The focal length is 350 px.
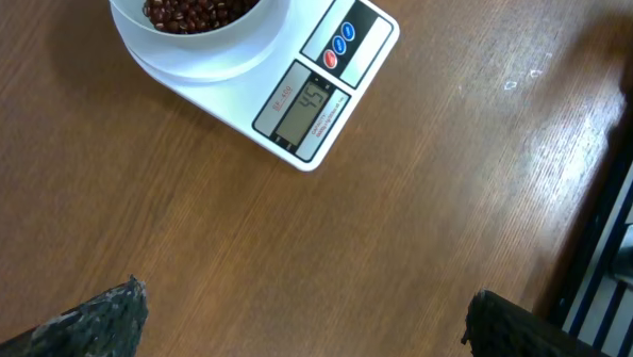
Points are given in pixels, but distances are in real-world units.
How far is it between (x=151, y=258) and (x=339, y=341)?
16.7cm

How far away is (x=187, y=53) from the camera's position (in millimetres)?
255

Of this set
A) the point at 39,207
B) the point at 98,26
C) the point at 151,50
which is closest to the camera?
the point at 151,50

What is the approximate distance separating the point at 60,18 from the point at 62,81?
59 millimetres

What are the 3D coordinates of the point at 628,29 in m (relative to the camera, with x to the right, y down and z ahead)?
(0.286, -0.137, 0.321)

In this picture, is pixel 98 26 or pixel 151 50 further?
pixel 98 26

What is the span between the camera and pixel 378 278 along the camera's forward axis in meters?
0.284

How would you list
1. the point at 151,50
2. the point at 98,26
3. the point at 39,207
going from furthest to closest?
the point at 98,26
the point at 39,207
the point at 151,50

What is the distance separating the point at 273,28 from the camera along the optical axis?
10.61 inches

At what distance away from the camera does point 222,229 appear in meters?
0.284

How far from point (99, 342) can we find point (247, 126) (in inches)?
8.42

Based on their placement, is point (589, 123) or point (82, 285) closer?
point (82, 285)

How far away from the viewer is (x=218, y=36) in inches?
8.93

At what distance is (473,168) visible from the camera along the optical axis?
299 millimetres

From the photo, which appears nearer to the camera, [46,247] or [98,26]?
[46,247]

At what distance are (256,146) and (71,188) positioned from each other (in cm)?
15.8

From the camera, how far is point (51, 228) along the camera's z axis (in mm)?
279

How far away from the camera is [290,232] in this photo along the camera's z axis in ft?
0.938

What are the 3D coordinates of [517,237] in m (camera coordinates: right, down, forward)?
(0.171, 0.050, 0.293)

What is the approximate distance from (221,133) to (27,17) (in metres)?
0.204

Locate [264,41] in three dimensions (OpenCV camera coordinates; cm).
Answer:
(-4.1, -10.6, 26.8)

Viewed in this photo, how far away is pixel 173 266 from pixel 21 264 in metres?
0.124

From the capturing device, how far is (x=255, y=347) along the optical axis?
273 millimetres
